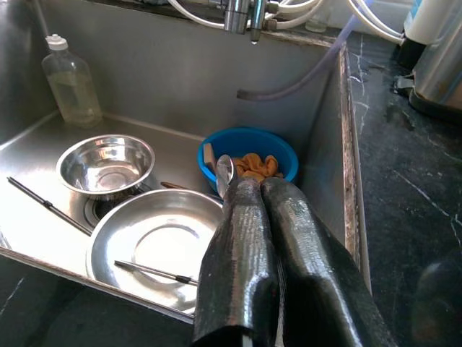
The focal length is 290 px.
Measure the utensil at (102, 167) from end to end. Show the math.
True size ≈ 14.1 cm
Opposite edges: (56, 167), (152, 167)
Size in pixels = 152 - 56 = 96 px
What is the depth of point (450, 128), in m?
0.238
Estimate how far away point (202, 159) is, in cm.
46.8
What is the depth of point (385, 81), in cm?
30.4
